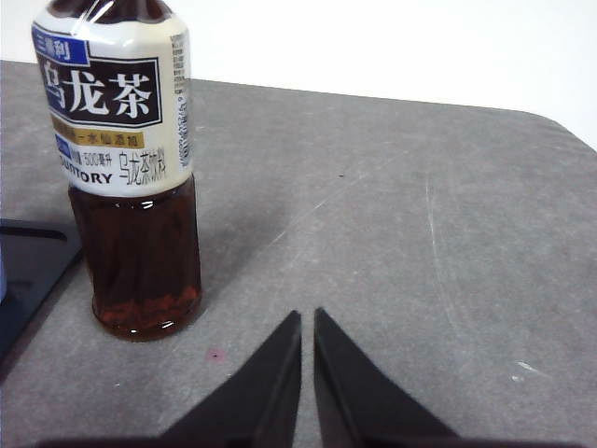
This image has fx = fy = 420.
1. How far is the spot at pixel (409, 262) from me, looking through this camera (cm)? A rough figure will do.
34 centimeters.
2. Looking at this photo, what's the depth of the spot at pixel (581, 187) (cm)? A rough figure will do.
50 centimeters.
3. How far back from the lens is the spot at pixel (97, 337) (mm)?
247 millimeters.
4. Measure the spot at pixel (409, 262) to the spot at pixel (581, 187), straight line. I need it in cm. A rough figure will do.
30 centimeters.
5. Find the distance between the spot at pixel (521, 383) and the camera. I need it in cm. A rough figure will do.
25 centimeters.
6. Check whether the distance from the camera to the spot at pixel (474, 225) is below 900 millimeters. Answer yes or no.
Yes.
